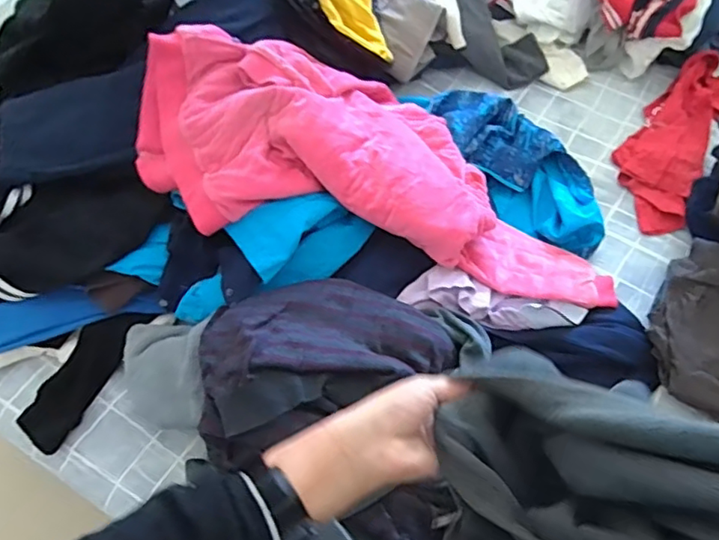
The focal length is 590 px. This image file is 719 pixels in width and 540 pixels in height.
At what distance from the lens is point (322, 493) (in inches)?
14.62

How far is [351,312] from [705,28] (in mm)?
874

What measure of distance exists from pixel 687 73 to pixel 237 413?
1026 millimetres

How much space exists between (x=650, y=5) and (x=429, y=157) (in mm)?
532

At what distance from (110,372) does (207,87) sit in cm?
44.4

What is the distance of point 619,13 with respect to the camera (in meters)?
1.10

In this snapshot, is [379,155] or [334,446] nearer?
[334,446]

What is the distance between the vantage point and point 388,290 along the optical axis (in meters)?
0.90

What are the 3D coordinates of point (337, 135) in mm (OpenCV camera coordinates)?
(-29, -193, 883)

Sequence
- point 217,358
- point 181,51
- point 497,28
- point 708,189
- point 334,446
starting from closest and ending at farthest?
point 334,446 → point 217,358 → point 181,51 → point 708,189 → point 497,28

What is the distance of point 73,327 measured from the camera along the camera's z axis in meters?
0.92

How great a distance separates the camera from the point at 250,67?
88.4cm

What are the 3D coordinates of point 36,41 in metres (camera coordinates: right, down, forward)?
(-0.444, -0.314, 0.899)

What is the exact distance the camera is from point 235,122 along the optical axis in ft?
2.79

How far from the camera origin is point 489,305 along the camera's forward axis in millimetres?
885

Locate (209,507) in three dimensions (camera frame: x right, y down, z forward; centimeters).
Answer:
(-8.8, 14.1, 34.9)

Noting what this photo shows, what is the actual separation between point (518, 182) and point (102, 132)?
661mm

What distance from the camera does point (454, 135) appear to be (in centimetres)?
101.1

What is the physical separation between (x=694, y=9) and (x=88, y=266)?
108.5cm

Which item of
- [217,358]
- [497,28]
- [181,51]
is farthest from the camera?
[497,28]

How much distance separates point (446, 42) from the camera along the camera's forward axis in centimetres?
112.5

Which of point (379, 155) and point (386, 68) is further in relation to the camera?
point (386, 68)

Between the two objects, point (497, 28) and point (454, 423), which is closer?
point (454, 423)
